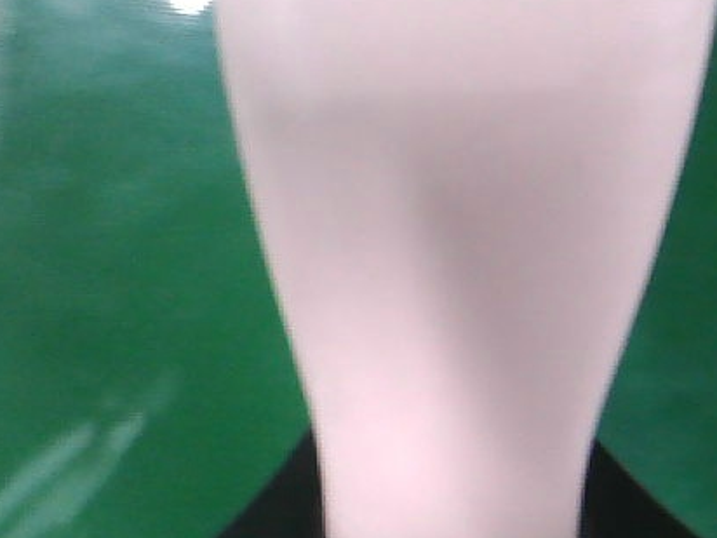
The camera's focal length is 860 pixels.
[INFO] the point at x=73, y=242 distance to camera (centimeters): 23
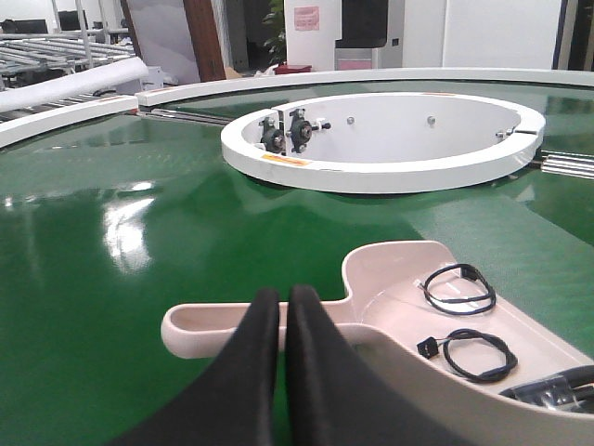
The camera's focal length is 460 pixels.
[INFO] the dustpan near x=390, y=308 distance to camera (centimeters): 40
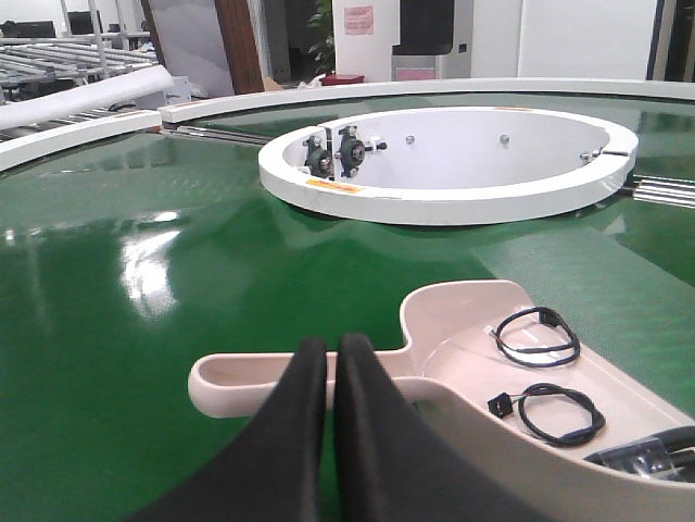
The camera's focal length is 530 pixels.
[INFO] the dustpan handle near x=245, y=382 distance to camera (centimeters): 26
